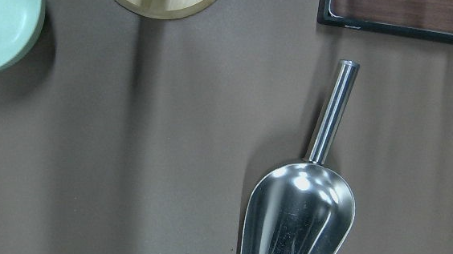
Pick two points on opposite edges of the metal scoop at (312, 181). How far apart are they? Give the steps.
Actual size ≈ 7.5 cm
Edges: (284, 165), (354, 207)
Size in the image = √((354 − 284)² + (207 − 165)²) = 82 px
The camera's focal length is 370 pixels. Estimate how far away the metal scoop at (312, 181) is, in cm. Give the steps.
Distance = focal length × actual size / size in the image = 370 × 7.5 / 82 = 33.8 cm
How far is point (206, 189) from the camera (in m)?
0.377
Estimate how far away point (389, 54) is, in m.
0.378
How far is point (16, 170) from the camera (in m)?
0.369
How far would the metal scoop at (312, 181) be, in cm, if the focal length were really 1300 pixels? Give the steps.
Distance = focal length × actual size / size in the image = 1300 × 7.5 / 82 = 118.9 cm
